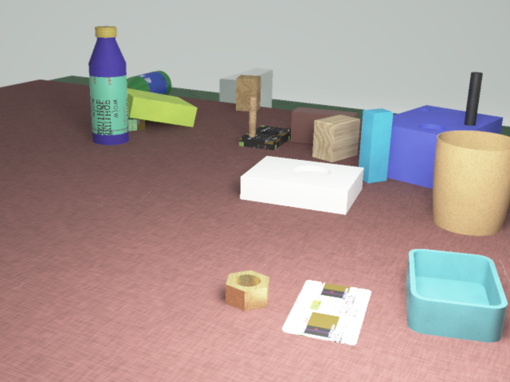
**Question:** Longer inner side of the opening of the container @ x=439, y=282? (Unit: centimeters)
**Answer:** 8

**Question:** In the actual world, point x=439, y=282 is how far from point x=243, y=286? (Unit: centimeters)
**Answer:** 17

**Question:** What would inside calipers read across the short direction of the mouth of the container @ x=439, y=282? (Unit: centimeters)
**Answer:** 6

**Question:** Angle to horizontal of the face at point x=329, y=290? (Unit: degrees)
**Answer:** 0

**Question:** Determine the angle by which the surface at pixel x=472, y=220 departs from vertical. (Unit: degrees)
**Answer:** 6

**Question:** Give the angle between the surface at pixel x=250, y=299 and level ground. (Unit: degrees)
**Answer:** 90

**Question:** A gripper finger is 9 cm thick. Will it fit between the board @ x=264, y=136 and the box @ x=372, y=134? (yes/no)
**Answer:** Yes

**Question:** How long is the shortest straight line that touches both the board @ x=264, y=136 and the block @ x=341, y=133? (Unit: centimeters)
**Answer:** 6

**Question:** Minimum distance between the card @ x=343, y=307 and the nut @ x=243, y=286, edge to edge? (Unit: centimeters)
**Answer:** 2

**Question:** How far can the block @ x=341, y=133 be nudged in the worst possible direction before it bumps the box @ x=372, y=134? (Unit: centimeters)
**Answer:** 7

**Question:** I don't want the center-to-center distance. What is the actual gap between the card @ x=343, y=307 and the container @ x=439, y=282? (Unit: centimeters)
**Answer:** 3

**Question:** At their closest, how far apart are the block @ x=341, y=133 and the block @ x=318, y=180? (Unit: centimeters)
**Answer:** 9

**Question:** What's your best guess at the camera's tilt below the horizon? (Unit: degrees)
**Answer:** 19

